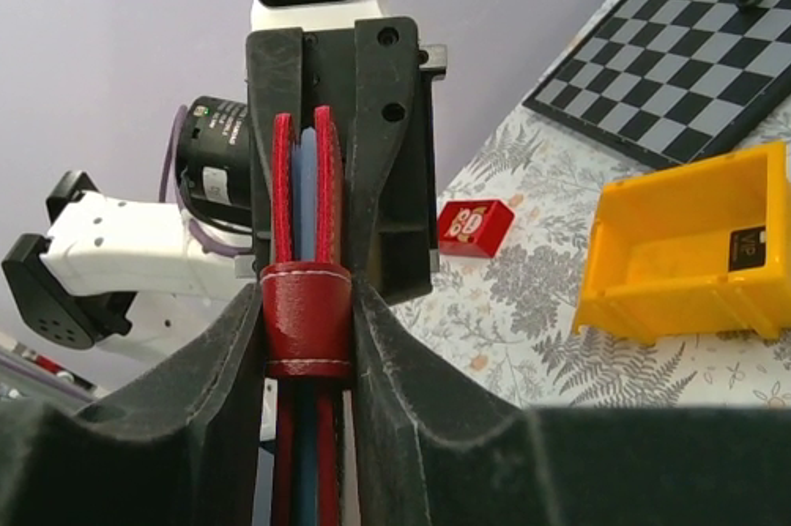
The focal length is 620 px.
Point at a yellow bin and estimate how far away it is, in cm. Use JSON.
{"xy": [700, 246], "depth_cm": 52.6}
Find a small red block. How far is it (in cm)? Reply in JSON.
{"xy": [473, 227], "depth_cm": 75.1}
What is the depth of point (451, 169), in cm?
93.9
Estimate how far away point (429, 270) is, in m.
0.22
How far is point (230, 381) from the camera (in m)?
0.09
